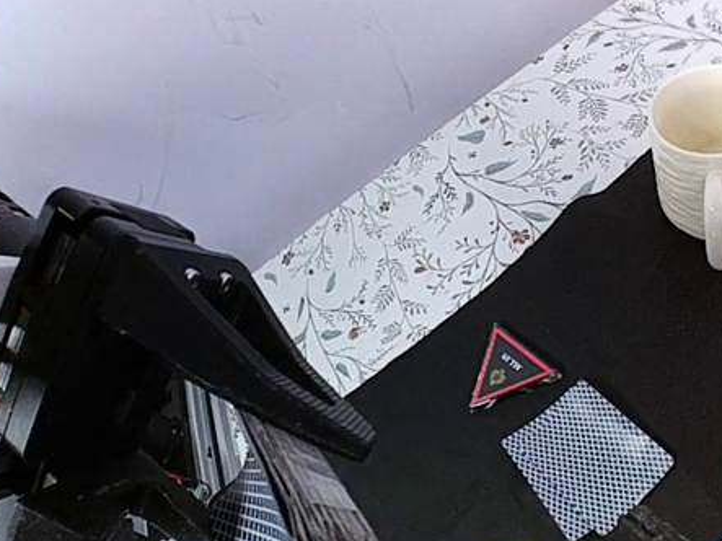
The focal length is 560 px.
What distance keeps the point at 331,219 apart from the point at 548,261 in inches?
10.37

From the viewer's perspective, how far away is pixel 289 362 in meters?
0.16

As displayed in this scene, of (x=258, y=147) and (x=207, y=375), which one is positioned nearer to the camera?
(x=207, y=375)

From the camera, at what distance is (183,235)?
0.582ft

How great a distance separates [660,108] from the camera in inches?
13.06

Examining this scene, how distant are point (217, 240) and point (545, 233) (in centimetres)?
40.1

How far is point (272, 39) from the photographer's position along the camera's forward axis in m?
0.54

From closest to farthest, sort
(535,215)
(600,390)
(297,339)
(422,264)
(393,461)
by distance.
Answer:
1. (600,390)
2. (393,461)
3. (535,215)
4. (422,264)
5. (297,339)

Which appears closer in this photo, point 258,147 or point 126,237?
point 126,237

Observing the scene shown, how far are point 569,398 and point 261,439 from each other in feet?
0.89

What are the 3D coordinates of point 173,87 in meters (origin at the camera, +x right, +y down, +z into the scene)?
(-0.195, -0.190, 0.535)

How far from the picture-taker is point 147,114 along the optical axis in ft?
1.78

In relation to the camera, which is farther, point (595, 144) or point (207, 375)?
point (595, 144)

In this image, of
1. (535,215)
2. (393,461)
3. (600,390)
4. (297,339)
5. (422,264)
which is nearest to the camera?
(600,390)

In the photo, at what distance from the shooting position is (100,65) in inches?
19.50

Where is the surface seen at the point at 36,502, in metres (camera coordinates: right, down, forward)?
(-0.089, 0.064, 0.126)

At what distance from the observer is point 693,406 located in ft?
0.95

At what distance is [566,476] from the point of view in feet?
1.02

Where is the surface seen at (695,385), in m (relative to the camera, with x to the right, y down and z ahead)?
(0.205, 0.071, 0.295)

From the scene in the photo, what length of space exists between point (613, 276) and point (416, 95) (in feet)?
1.13

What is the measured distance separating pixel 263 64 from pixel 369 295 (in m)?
0.27

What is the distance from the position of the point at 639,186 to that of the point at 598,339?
135mm

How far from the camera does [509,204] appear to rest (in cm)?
46.9
